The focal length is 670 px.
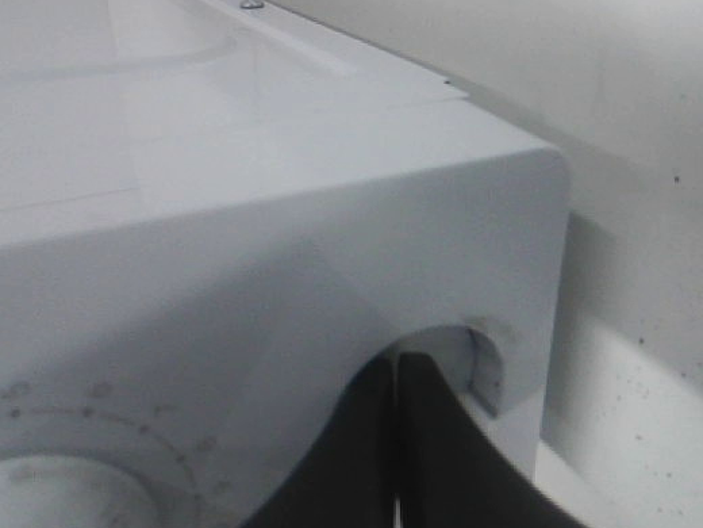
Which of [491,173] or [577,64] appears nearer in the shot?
[491,173]

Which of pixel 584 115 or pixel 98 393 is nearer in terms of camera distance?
pixel 98 393

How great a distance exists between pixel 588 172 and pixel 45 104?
0.10 m

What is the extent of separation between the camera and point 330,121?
119 millimetres

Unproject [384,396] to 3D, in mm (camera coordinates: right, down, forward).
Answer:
(5, 20, 103)

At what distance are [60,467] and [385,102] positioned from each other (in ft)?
0.27

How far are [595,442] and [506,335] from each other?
0.153ft

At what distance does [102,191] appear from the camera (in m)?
0.09

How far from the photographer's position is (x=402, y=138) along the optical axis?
110mm

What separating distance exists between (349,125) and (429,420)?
0.170ft

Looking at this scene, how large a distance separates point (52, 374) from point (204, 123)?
1.91 inches

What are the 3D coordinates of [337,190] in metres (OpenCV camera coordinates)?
(-0.002, -0.010, 0.094)

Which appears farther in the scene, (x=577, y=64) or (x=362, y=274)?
(x=577, y=64)

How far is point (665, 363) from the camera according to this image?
0.13m

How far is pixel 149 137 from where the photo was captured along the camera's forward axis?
0.11 meters

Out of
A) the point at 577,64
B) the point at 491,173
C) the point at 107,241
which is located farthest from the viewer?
the point at 577,64

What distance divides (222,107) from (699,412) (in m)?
0.10

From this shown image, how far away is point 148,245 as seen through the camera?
3.35 inches

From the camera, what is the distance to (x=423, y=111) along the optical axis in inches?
4.89

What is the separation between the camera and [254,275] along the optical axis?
0.09 meters

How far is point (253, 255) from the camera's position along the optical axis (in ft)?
0.30

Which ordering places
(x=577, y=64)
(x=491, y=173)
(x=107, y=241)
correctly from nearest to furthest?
(x=107, y=241)
(x=491, y=173)
(x=577, y=64)

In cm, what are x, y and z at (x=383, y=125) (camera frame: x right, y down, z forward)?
(0.6, -2.4, 11.7)
